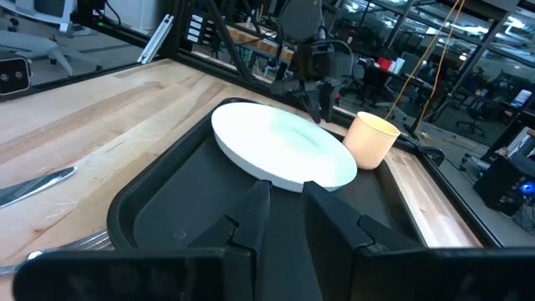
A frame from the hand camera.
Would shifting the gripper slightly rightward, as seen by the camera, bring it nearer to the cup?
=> Yes.
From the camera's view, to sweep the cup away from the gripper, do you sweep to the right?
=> Yes.
